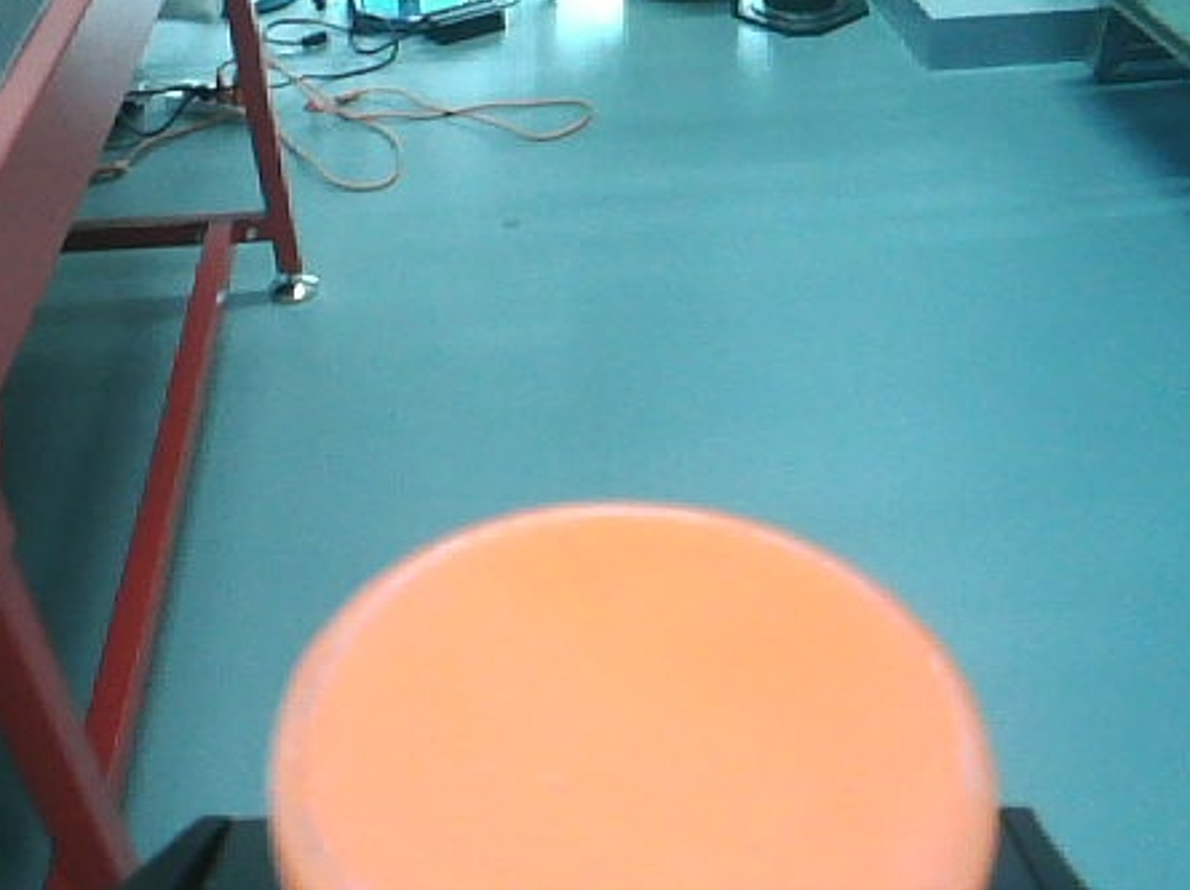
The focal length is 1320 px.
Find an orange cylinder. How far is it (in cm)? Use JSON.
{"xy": [640, 797], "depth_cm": 8.6}
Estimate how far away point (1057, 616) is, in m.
1.573
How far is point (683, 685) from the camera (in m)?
0.092
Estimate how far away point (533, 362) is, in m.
1.987
